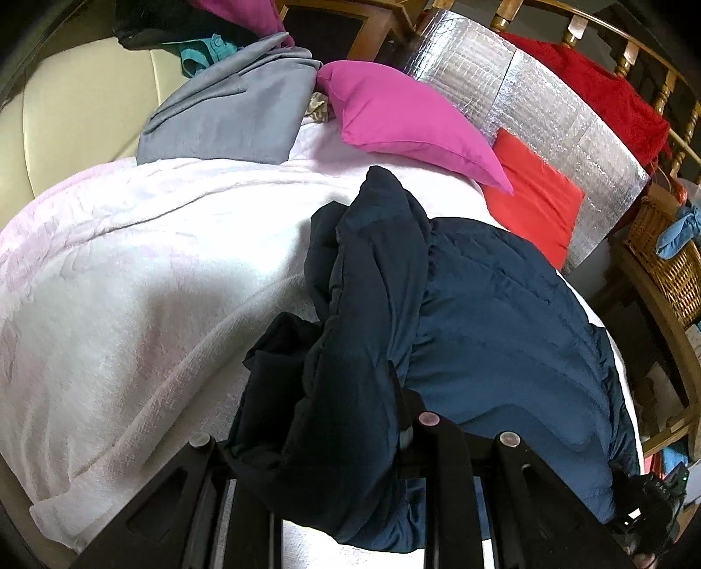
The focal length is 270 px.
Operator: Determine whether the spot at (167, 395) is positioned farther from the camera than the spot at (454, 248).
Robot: No
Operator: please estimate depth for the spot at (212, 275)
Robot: 19.5cm
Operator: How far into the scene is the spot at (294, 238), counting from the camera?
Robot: 25.6cm
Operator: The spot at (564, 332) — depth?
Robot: 20.3cm
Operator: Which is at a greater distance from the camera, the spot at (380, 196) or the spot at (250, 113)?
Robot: The spot at (250, 113)
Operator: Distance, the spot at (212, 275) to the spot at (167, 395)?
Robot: 10.5cm
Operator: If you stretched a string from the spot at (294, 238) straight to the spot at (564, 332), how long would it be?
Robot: 28.7cm
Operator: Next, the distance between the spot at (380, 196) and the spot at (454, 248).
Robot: 7.8cm
